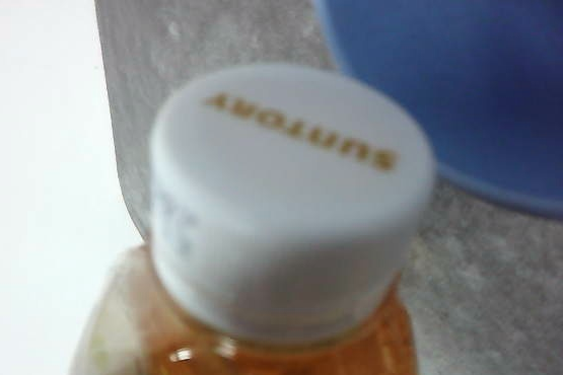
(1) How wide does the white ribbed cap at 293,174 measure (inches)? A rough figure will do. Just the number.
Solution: 5
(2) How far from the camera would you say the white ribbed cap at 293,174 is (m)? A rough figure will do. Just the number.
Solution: 0.18
